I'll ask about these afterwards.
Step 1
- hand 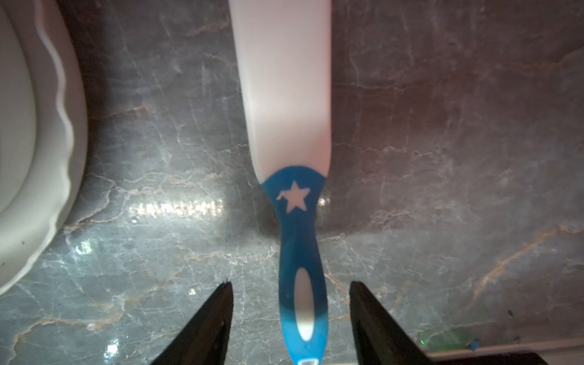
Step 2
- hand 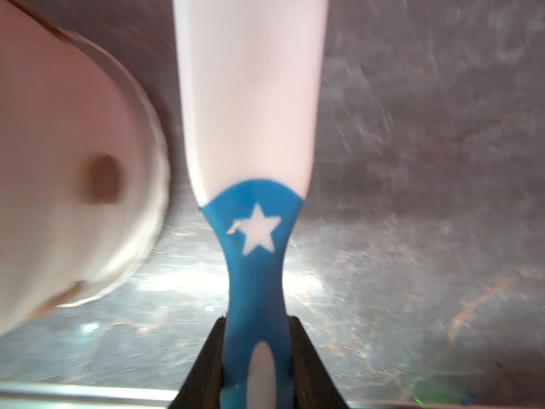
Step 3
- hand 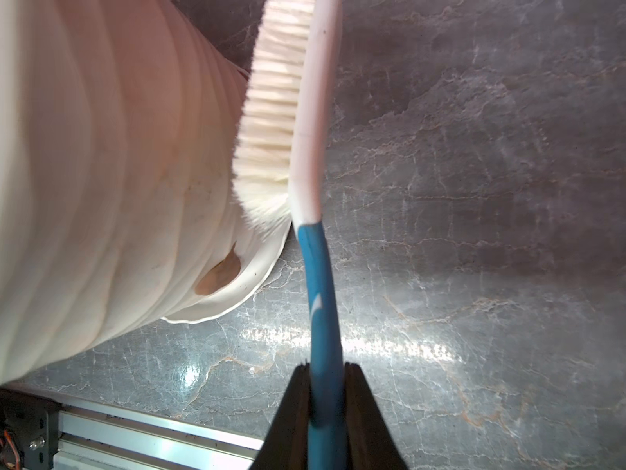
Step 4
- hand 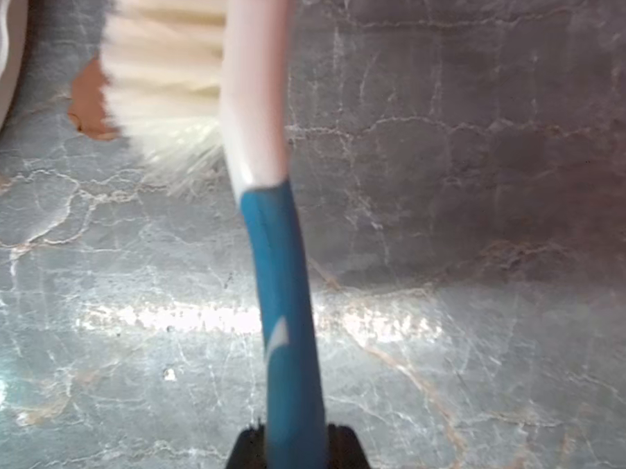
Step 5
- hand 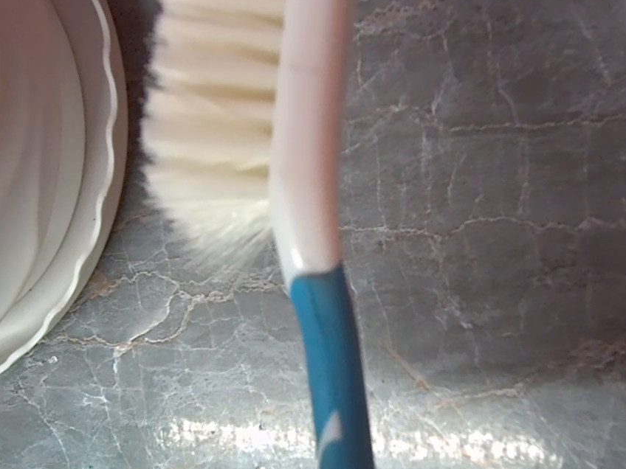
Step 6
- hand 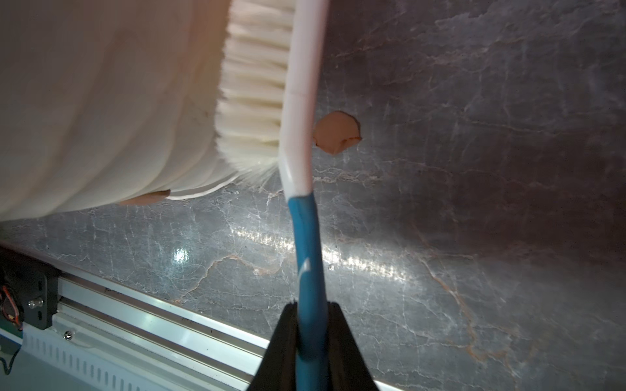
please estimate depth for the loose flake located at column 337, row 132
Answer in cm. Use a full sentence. The distance between the lens and the loose flake located at column 337, row 132 is 16.7 centimeters.
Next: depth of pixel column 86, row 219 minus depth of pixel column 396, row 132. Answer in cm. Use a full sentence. From the camera, pixel column 86, row 219 is more distant than pixel column 396, row 132 by 7.7 centimeters.
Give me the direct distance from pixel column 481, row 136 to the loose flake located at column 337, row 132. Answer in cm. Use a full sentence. A straight line from pixel column 481, row 136 to the loose flake located at column 337, row 132 would be 9.6 centimeters long.
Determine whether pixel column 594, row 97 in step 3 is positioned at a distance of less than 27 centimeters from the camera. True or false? True
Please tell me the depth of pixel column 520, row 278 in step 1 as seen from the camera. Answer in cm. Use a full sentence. The range from the camera to pixel column 520, row 278 in step 1 is 16.0 centimeters.
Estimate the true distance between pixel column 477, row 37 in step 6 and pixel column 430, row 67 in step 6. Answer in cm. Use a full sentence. Pixel column 477, row 37 in step 6 and pixel column 430, row 67 in step 6 sit about 3.1 centimeters from each other.
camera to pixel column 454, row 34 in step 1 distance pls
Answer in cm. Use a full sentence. The image puts pixel column 454, row 34 in step 1 at a depth of 10.6 centimeters.
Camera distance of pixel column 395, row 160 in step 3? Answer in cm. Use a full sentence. Measured from the camera, pixel column 395, row 160 in step 3 is 20.2 centimeters away.
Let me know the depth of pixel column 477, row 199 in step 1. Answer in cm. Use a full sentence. From where the picture was taken, pixel column 477, row 199 in step 1 is about 13.6 centimeters away.
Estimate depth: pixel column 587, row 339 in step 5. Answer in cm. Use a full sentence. Pixel column 587, row 339 in step 5 appears at a camera distance of 16.0 centimeters.
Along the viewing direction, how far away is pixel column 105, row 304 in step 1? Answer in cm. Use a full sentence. The camera is separated from pixel column 105, row 304 in step 1 by 12.9 centimeters.
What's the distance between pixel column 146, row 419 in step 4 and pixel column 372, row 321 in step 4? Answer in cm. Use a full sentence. Between pixel column 146, row 419 in step 4 and pixel column 372, row 321 in step 4, the distance is 9.7 centimeters.
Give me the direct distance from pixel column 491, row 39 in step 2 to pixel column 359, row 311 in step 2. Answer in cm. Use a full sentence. Pixel column 359, row 311 in step 2 lies at a distance from pixel column 491, row 39 in step 2 of about 23.0 centimeters.
